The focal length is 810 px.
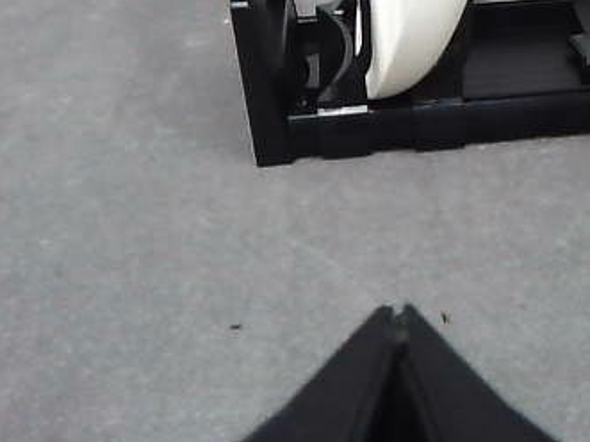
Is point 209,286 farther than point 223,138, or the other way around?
point 223,138

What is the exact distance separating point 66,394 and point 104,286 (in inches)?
1.96

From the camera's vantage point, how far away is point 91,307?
30.7 centimetres

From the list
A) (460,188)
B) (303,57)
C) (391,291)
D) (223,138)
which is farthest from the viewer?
(303,57)

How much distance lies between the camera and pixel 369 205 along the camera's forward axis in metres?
0.333

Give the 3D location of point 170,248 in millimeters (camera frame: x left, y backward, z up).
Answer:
(48, -328, -11)

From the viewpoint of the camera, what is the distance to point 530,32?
42.7 centimetres

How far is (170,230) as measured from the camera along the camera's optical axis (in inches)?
13.26

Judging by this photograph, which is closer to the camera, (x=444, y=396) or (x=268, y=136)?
(x=444, y=396)

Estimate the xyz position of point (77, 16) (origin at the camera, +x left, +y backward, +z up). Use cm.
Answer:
(13.3, -51.5, 12.7)

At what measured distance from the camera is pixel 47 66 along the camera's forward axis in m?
0.465

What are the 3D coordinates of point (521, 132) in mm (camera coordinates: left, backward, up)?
(-102, -354, 40)

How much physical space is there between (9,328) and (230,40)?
225mm

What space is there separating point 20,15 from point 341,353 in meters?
0.471

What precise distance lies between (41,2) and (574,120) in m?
0.354

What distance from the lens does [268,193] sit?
349mm

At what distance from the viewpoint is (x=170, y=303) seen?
0.994 ft

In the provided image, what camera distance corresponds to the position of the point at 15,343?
29.8cm

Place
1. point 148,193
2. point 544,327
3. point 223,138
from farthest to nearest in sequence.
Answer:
point 223,138 > point 148,193 > point 544,327

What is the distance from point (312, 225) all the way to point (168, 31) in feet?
0.692

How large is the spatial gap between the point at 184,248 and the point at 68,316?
0.048 meters

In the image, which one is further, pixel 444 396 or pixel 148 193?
pixel 148 193

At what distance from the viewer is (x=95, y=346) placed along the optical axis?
0.292 meters
